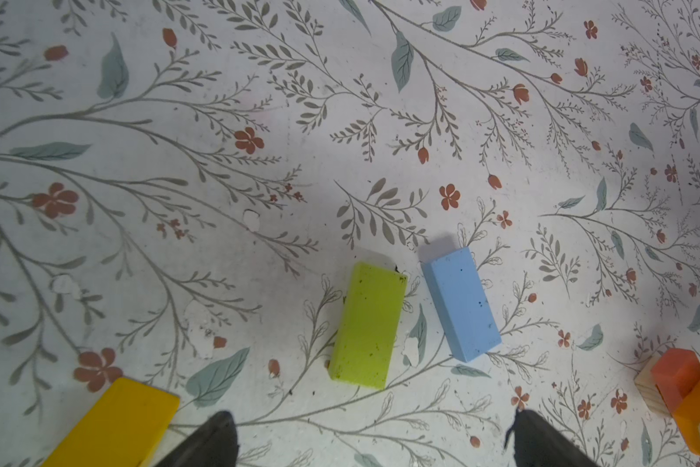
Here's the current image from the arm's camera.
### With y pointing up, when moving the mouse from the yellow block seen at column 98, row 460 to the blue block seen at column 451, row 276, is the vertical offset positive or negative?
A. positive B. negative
A. positive

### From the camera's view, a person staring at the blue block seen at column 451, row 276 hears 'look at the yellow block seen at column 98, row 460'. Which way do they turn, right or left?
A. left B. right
A. left

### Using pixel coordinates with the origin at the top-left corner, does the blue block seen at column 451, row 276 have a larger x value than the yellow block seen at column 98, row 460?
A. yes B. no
A. yes

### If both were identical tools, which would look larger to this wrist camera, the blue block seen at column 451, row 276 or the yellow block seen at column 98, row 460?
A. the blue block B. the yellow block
B. the yellow block

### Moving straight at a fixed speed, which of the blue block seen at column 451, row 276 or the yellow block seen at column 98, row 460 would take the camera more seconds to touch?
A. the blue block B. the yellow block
A. the blue block

